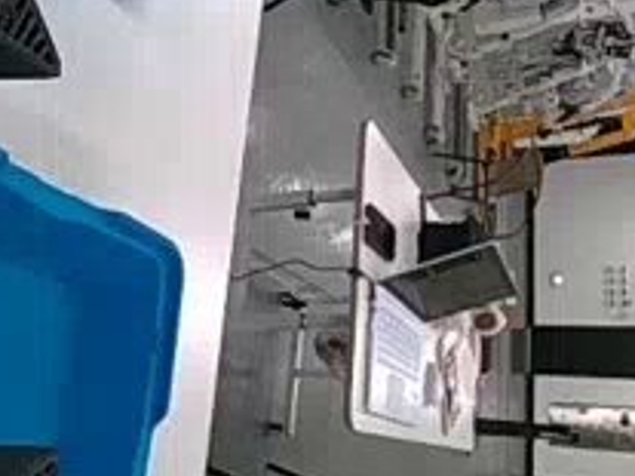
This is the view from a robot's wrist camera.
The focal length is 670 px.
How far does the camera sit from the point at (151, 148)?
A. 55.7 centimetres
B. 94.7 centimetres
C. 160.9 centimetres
A

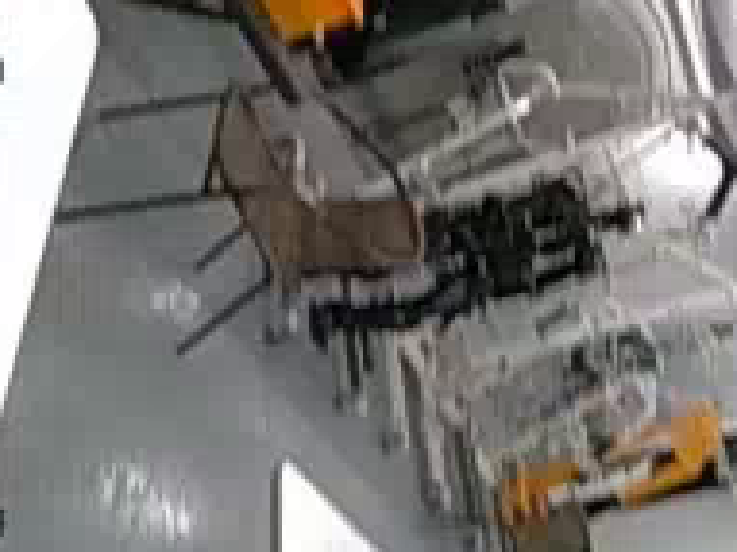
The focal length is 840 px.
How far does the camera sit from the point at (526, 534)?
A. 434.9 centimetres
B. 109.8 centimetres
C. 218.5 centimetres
A

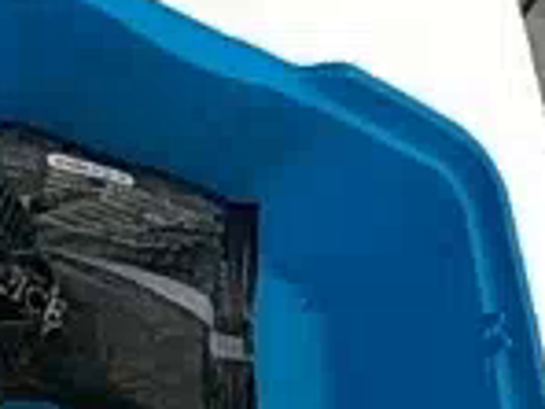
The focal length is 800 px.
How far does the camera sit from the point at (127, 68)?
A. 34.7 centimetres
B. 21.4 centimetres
B

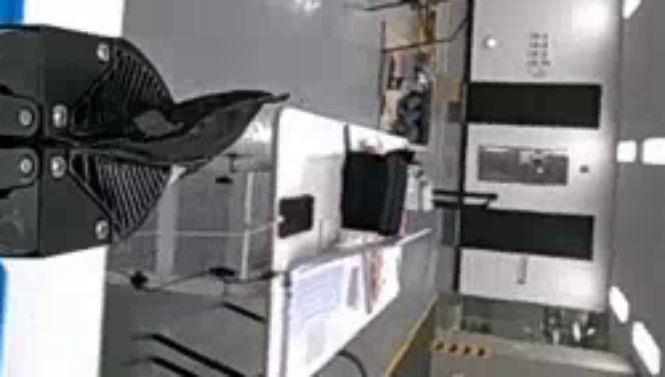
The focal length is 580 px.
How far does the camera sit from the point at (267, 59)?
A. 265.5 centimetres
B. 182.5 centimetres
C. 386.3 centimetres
A

